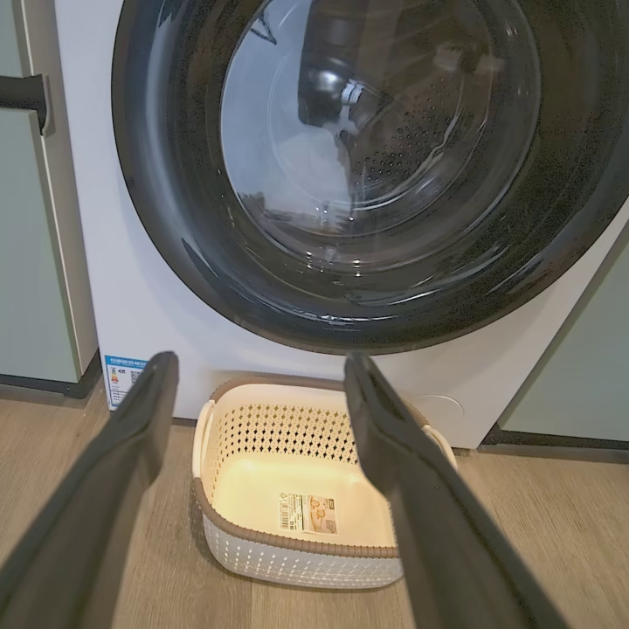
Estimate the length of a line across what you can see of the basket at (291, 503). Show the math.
Physical span ≈ 25.1 cm
Edge pixels: (265, 376), (309, 586)
Apparent span = √((309 - 265)² + (586 - 376)²) = 215 px
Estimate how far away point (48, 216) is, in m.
0.478
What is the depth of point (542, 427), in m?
0.639
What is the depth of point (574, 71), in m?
0.349
